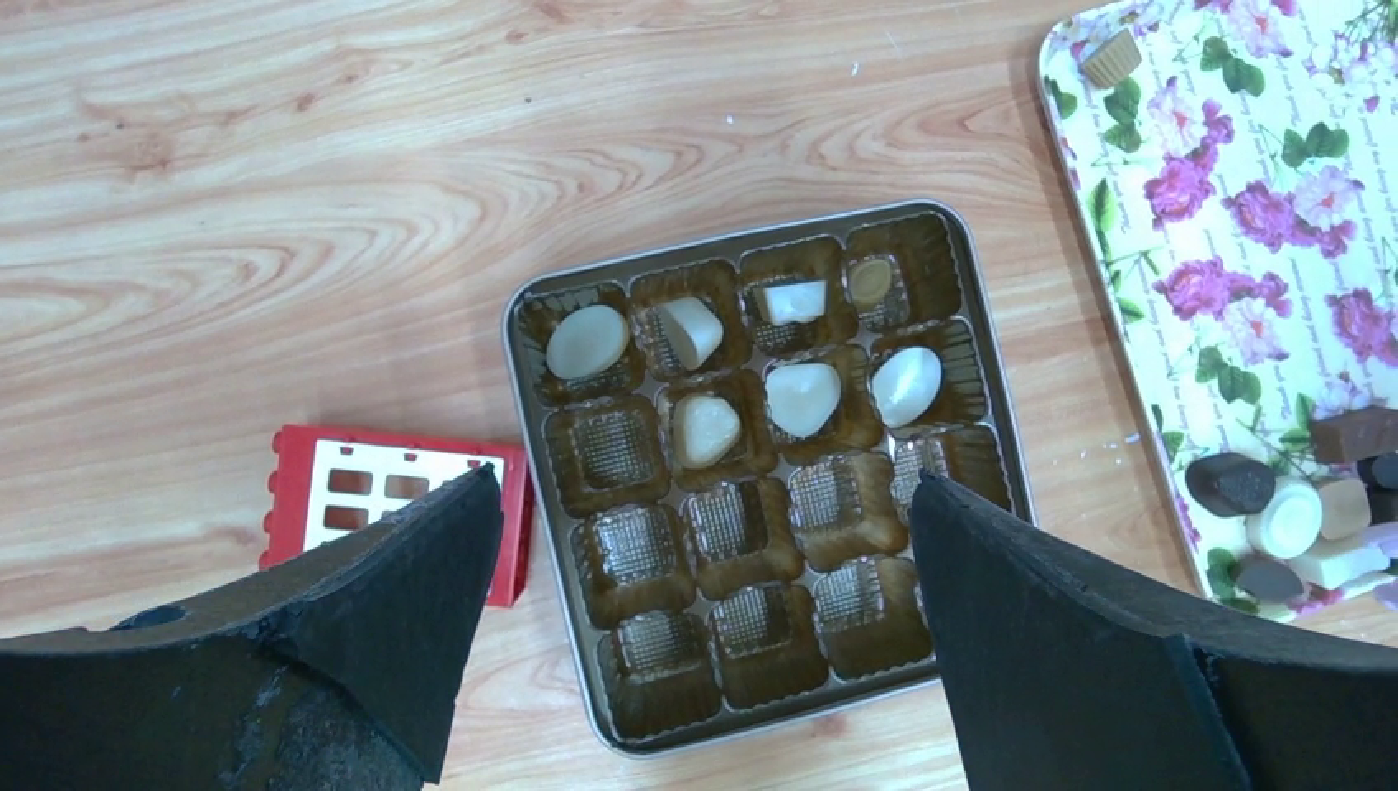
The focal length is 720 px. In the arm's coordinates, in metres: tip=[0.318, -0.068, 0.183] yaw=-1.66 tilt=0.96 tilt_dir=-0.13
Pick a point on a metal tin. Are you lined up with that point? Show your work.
Metal tin: pixel (741, 594)
Spot straight below the gripper: (683, 469)
Offset right in the picture ~ 0.023 m
Offset up in the picture ~ -0.049 m
Picture right, in the arm's axes = (cos(yaw), sin(yaw)) = (cos(-1.66), sin(-1.66)) = (-0.089, -0.996)
Picture up, in the arm's axes = (-sin(yaw), cos(yaw)) = (0.996, -0.089)
Move = offset right * picture right + offset up * picture up = 0.023 * (-0.089, -0.996) + (-0.049) * (0.996, -0.089) = (-0.051, -0.019) m
New position = tip + move = (0.318, -0.068) + (-0.051, -0.019) = (0.267, -0.087) m
Distance to move = sqrt((-0.051)**2 + (-0.019)**2) = 0.054 m
Lined up (within 0.02 m)? 0.054 >= 0.02, so no
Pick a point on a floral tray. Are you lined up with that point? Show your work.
Floral tray: pixel (1230, 155)
Spot straight below the gripper: (683, 469)
Offset right in the picture ~ 0.263 m
Offset up in the picture ~ 0.152 m
Picture right, in the arm's axes = (cos(yaw), sin(yaw)) = (cos(-1.66), sin(-1.66)) = (-0.089, -0.996)
Picture up, in the arm's axes = (-sin(yaw), cos(yaw)) = (0.996, -0.089)
Move = offset right * picture right + offset up * picture up = 0.263 * (-0.089, -0.996) + 0.152 * (0.996, -0.089) = (0.128, -0.275) m
New position = tip + move = (0.318, -0.068) + (0.128, -0.275) = (0.446, -0.343) m
Distance to move = sqrt(0.128**2 + (-0.275)**2) = 0.303 m
Lined up (within 0.02 m)? 0.303 >= 0.02, so no
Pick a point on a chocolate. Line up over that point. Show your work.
Chocolate: pixel (1230, 482)
Spot straight below the gripper: (683, 469)
Offset right in the picture ~ 0.252 m
Offset up in the picture ~ -0.005 m
Picture right, in the arm's axes = (cos(yaw), sin(yaw)) = (cos(-1.66), sin(-1.66)) = (-0.089, -0.996)
Picture up, in the arm's axes = (-sin(yaw), cos(yaw)) = (0.996, -0.089)
Move = offset right * picture right + offset up * picture up = 0.252 * (-0.089, -0.996) + (-0.005) * (0.996, -0.089) = (-0.027, -0.251) m
New position = tip + move = (0.318, -0.068) + (-0.027, -0.251) = (0.291, -0.319) m
Distance to move = sqrt((-0.027)**2 + (-0.251)**2) = 0.252 m
Lined up before the move (within 0.02 m)? 0.252 >= 0.02, so no
